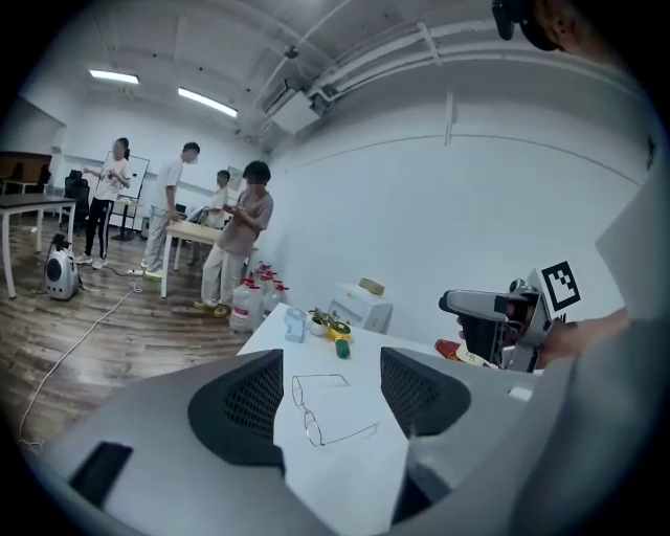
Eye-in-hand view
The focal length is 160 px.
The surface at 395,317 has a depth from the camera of 1019 mm.
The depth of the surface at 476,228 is 745 mm.
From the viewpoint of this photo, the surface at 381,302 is 893 mm away.
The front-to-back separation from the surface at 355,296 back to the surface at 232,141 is 2362 mm.
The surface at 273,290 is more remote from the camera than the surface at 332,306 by 583 mm.
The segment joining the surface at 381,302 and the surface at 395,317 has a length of 235 mm.
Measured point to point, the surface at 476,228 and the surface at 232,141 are 5503 mm apart.
